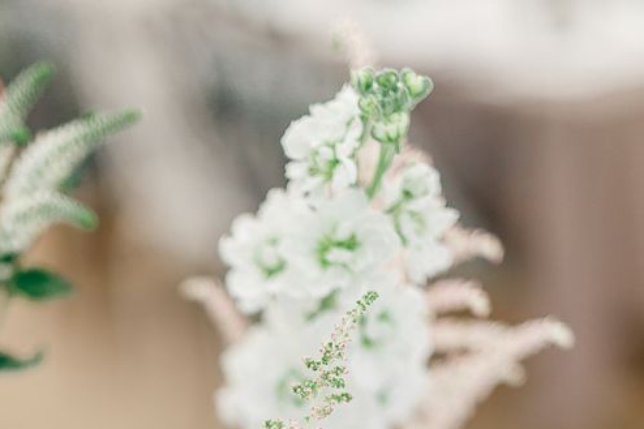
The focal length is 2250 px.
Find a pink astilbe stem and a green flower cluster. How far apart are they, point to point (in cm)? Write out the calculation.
Pink astilbe stem: at (460, 395), depth ≈ 104.1 cm
Green flower cluster: at (389, 101), depth ≈ 82.8 cm
Offset in the image plane ≈ 11.7 cm
Depth offset = 104.1 − 82.8 = 21.3 cm
Straight-line distance = √(offset in the image plane² + depth offset²) = √(11.7² + 21.3²) = 24.3 cm
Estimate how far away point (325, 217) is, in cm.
87.7
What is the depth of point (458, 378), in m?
1.026
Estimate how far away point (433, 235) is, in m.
0.881
